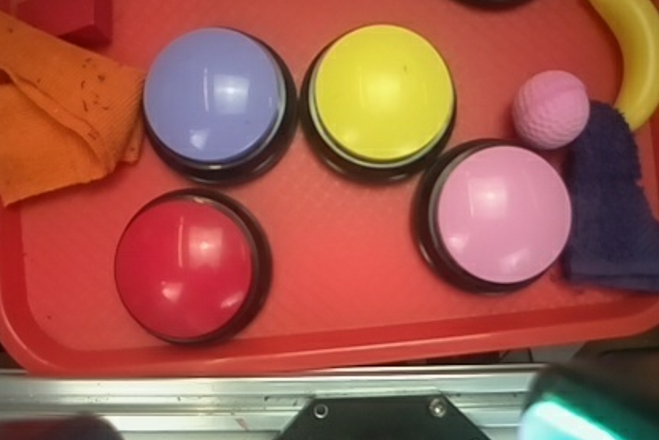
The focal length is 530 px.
What's the length of the vector from the yellow button at (381, 99) to the red tray at (330, 322)?
1. 75 mm
2. 207 mm
3. 124 mm
3. 124 mm
How broad is the yellow button at (381, 99)?
1. 132 mm
2. 79 mm
2. 79 mm
Next, the distance between the purple cloth at (613, 211) and the banana at (635, 47).
1. 98 mm
2. 191 mm
1. 98 mm
Set the gripper width for the lavender-blue button at (217, 99): how wide is it?
1. 39 mm
2. 142 mm
3. 74 mm
4. 20 mm
3. 74 mm
What is the depth value of the small pink ball?
1. 273 mm
2. 413 mm
1. 273 mm
Tell me the distance from the camera to the lavender-blue button at (217, 99).
1. 399 mm
2. 175 mm
3. 264 mm
4. 602 mm
3. 264 mm
